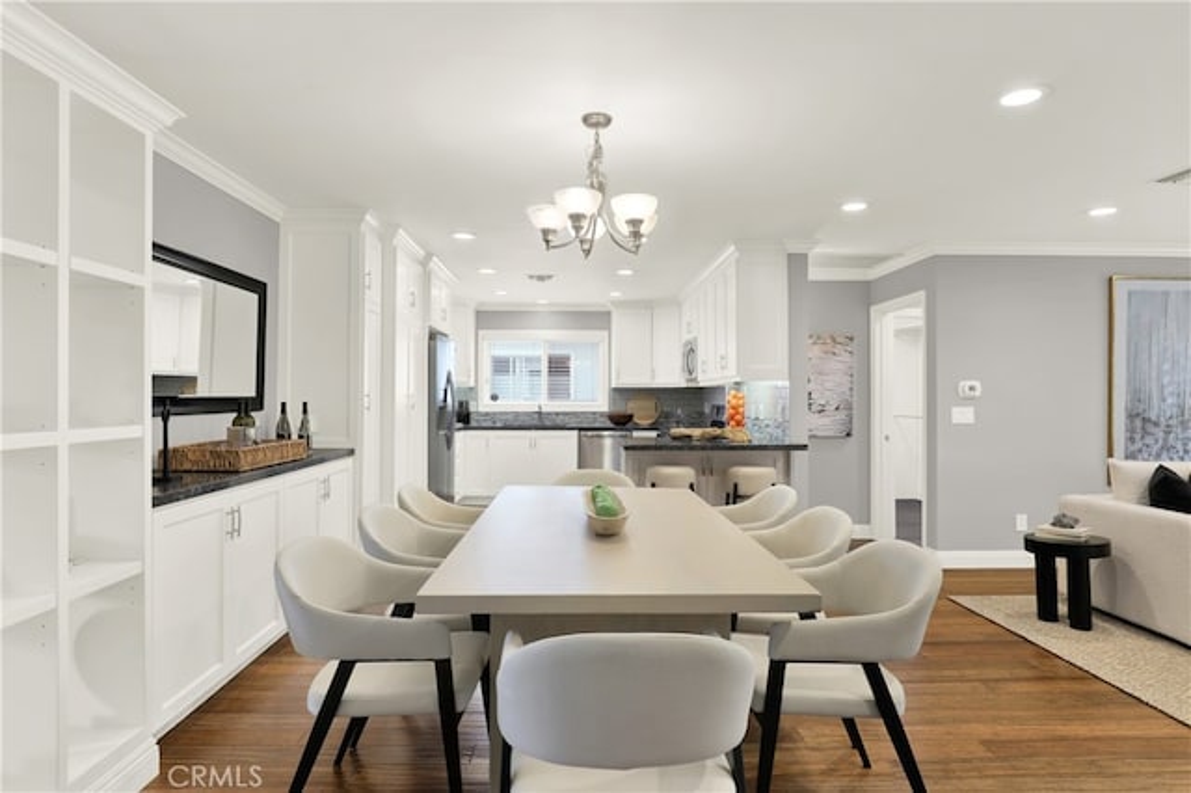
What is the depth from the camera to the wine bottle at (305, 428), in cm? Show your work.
Opposite edges: (305, 400), (309, 450)
Actual size parallel to the image plane ≈ 29.7 cm
Size in the image = √((309 − 305)² + (450 − 400)²) = 50 px
Focal length ≈ 700 px
Depth = focal length × actual size ÷ size in the image = 700 × 29.7 ÷ 50 = 415.8 cm
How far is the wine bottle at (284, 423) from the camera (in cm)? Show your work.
Opposite edges: (283, 401), (283, 440)
Actual size parallel to the image plane ≈ 21.6 cm
Size in the image = 440 − 401 = 39 px
Depth = focal length × actual size ÷ size in the image = 700 × 21.6 ÷ 39 = 387.7 cm
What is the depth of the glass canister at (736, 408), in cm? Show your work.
Opposite edges: (735, 388), (735, 429)
Actual size parallel to the image plane ≈ 34.8 cm
Size in the image = 429 − 388 = 41 px
Depth = focal length × actual size ÷ size in the image = 700 × 34.8 ÷ 41 = 594.1 cm
